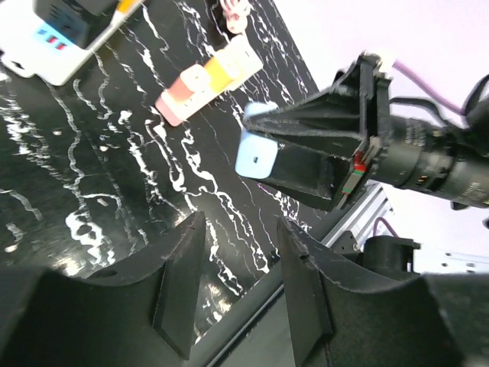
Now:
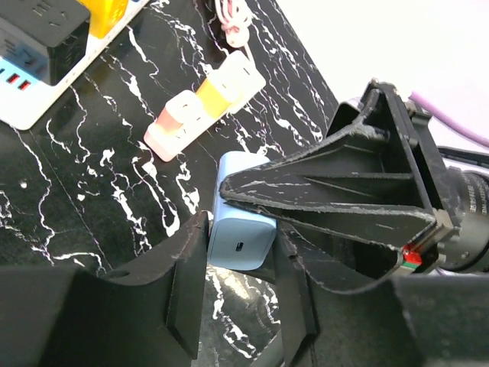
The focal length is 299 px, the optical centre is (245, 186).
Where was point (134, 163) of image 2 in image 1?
[146, 124]
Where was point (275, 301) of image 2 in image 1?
[260, 253]
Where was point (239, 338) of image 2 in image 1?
[230, 278]
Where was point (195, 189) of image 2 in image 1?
[197, 153]
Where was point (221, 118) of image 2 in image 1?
[220, 95]
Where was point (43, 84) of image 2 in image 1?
[77, 47]
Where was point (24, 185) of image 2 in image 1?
[56, 133]
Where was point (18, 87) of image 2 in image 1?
[56, 47]
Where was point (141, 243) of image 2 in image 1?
[152, 192]
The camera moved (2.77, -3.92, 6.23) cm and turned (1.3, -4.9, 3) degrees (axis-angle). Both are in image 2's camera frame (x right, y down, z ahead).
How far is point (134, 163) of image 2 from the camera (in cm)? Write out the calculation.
Same point in image 1: (146, 124)
Lens distortion: small
Corrected for the turn = (146, 124) rotated by (-1.3, 4.9, -3) degrees = (171, 137)
Shift in x = 171 - 134 = 37 px
Pixels from centre = 171 - 245 = -74 px
Depth = (focal length × move right - pixels from centre × move ahead) / shift = (299 × 2.77 - (-74) × 6.23) / 37 = (828.23 - (-461.02)) / 37 = 1289.25 / 37 = 34.8 cm
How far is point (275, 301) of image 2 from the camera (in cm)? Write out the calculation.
Same point in image 1: (260, 253)
Lens distortion: small
Corrected for the turn = (260, 253) rotated by (-1.3, 4.9, -3) degrees = (290, 259)
Shift in y = 259 - 301 = -42 px
Pixels from centre = 259 - 186 = 73 px
Depth = (focal length × move down - pixels from centre × move ahead) / shift = (299 × (-3.92) - 73 × 6.23) / (-42) = (-1172.08 - 454.79) / (-42) = -1626.87 / (-42) = 38.7 cm
